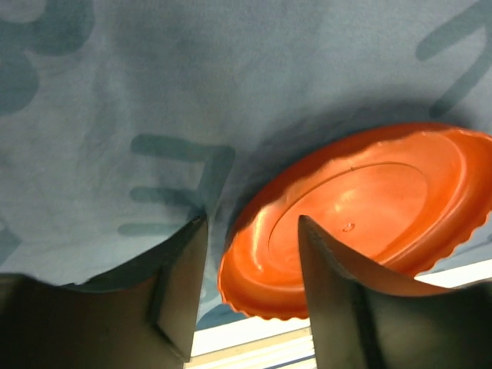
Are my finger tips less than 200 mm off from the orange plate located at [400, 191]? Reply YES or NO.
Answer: YES.
